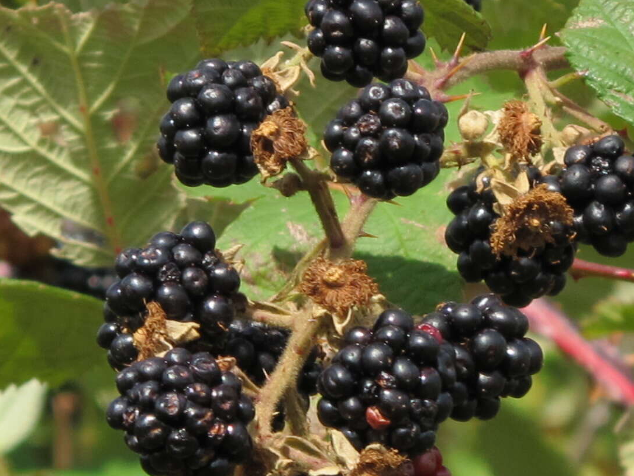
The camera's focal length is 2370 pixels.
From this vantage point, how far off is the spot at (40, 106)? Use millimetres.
Approx. 397 millimetres.
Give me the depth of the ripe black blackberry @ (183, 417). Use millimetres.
Approx. 309 millimetres.
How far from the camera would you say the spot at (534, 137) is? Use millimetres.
Approx. 328 millimetres.
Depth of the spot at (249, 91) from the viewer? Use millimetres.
Approx. 328 millimetres.
